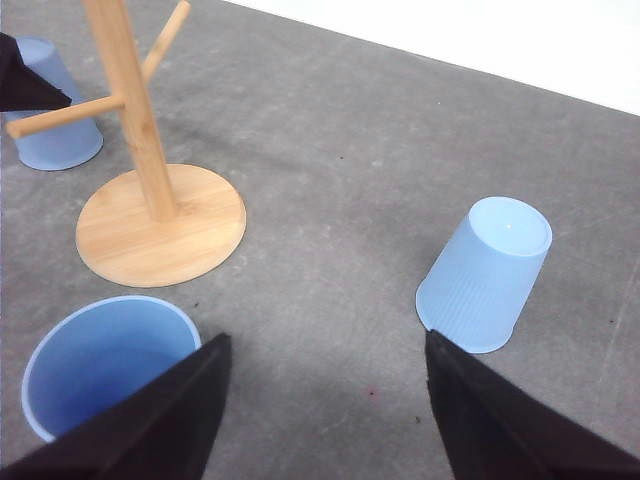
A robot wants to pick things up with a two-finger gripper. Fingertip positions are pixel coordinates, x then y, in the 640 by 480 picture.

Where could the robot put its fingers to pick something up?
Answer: [[437, 233], [549, 289]]

